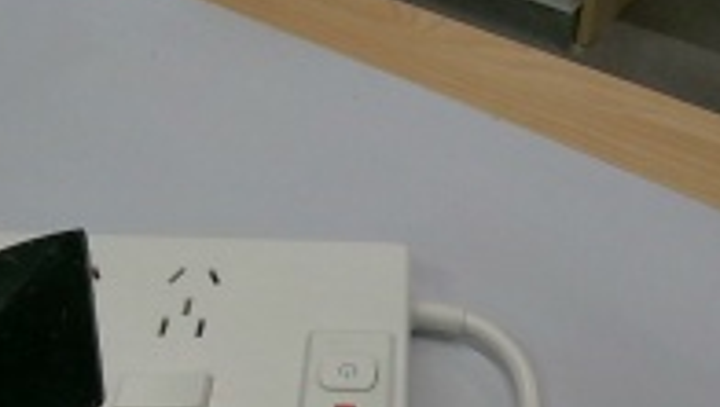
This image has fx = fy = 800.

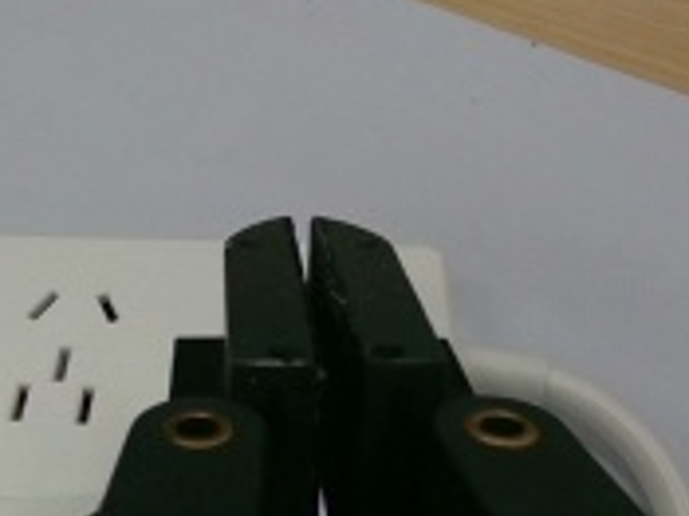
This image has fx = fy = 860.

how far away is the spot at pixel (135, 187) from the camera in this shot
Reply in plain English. The spot at pixel (135, 187) appears at a camera distance of 23.0cm.
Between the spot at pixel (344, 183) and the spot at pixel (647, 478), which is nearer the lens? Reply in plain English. The nearer to the camera, of the spot at pixel (647, 478) and the spot at pixel (344, 183), is the spot at pixel (647, 478).
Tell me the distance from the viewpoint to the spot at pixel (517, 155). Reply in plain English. The depth at the spot at pixel (517, 155) is 24.4cm.
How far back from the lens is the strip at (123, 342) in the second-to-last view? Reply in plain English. The depth at the strip at (123, 342) in the second-to-last view is 26.8cm.
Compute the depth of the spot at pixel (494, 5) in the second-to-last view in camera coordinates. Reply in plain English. Seen from the camera, the spot at pixel (494, 5) in the second-to-last view lies at a depth of 156.6cm.
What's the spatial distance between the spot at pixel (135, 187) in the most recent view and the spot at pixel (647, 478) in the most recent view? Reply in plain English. distance from the spot at pixel (135, 187) in the most recent view to the spot at pixel (647, 478) in the most recent view is roughly 14.2cm
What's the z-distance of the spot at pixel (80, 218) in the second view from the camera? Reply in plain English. The spot at pixel (80, 218) in the second view sits 22.1cm from the camera.
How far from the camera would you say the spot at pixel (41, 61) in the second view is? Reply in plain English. The z-distance from the camera to the spot at pixel (41, 61) in the second view is 26.7cm.
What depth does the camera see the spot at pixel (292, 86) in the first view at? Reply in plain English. Looking through the camera, the spot at pixel (292, 86) in the first view is about 41.7cm away.
